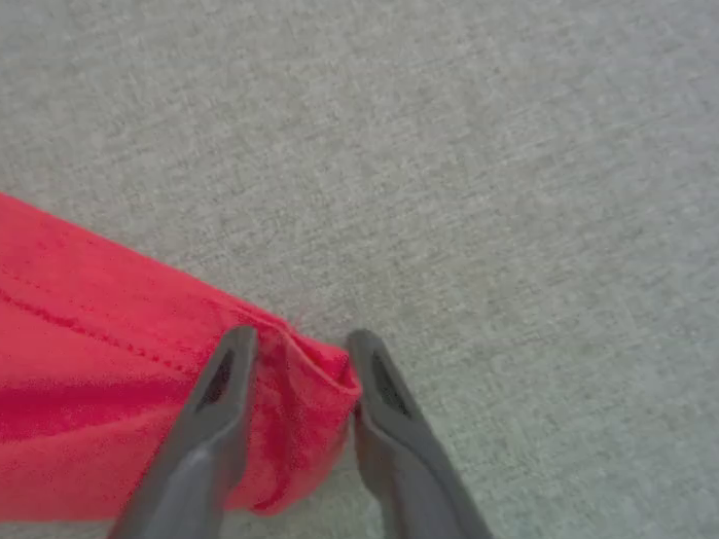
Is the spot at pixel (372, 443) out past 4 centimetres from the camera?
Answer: yes
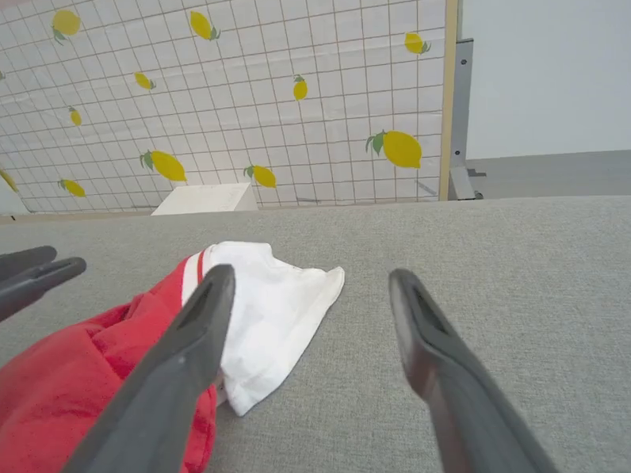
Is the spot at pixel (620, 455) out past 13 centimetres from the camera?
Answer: yes
